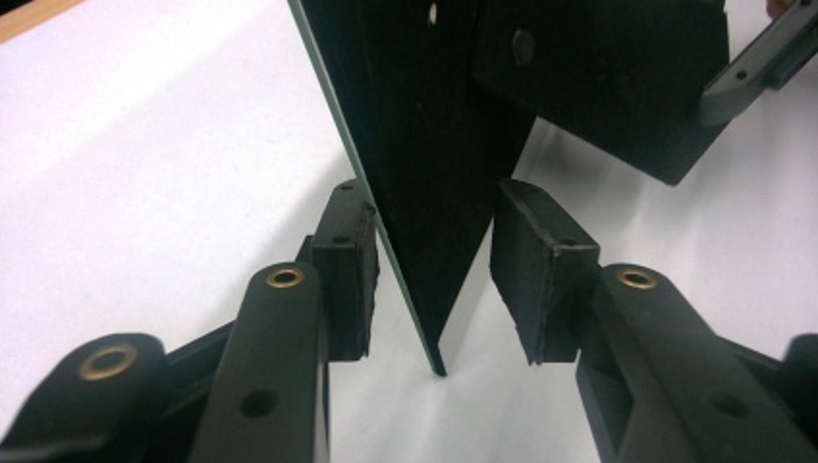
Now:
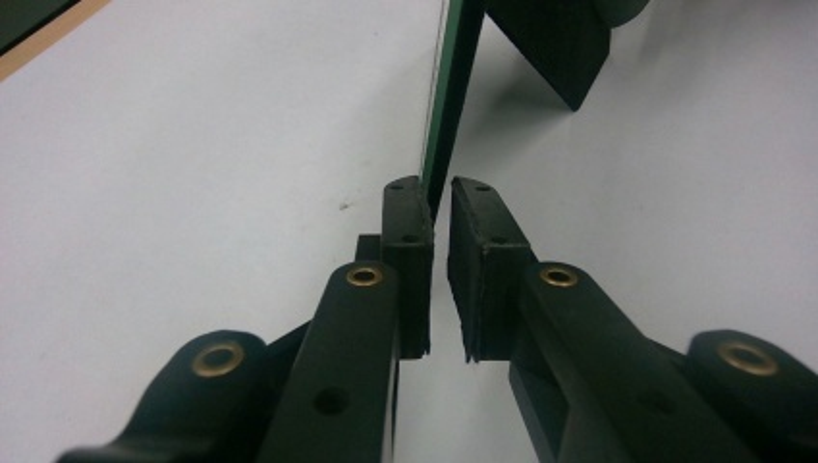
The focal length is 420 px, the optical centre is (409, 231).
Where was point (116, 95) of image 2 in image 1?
[83, 103]
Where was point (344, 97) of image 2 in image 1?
[327, 137]
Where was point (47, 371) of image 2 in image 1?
out of view
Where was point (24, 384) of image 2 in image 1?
out of view
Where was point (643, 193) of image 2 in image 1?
hidden
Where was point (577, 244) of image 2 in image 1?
hidden
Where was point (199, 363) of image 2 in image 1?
on the gripper
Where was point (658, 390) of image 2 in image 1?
on the gripper
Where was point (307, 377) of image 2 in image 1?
on the gripper
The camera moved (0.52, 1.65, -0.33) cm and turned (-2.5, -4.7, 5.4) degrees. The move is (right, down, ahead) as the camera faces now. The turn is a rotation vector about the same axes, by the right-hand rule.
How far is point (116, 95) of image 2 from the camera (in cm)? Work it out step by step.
Match in image 1: (83, 103)
Lens distortion: small
Without the rotation = (83, 103) rotated by (2.5, 4.7, -5.4) degrees = (121, 119)
Parallax in y = 119 - 95 = 24 px
Pixels from centre = 119 - 231 = -112 px
Depth = (focal length * move down - pixels from centre * move ahead) / parallax = (420 * 1.65 - (-112) * (-0.33)) / 24 = (693 - 36.96) / 24 = 656.04 / 24 = 27.3 cm
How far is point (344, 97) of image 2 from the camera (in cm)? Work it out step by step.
Match in image 1: (327, 137)
Lens distortion: small
Without the rotation = (327, 137) rotated by (2.5, 4.7, -5.4) degrees = (352, 126)
Parallax in y = 126 - 97 = 29 px
Pixels from centre = 126 - 231 = -105 px
Depth = (focal length * move down - pixels from centre * move ahead) / parallax = (420 * 1.65 - (-105) * (-0.33)) / 29 = (693 - 34.65) / 29 = 658.35 / 29 = 22.7 cm
